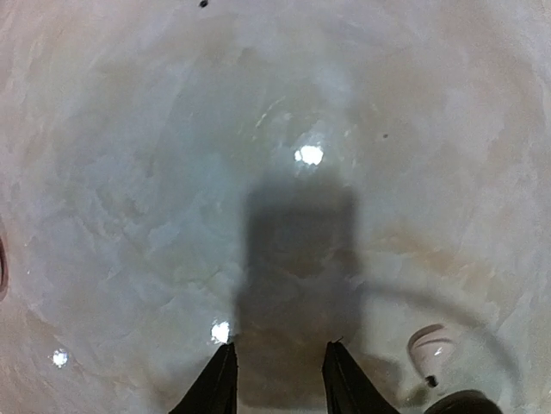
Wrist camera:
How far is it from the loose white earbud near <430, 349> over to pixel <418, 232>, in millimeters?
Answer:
Around 46 mm
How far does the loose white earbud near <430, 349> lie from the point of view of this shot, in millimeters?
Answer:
Around 91 mm
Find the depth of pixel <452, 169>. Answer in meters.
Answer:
Around 0.089 m
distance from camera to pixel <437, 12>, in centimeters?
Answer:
Around 8.6 cm
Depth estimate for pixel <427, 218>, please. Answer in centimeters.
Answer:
Around 9.0 cm
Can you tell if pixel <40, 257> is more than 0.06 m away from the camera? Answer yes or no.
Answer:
Yes
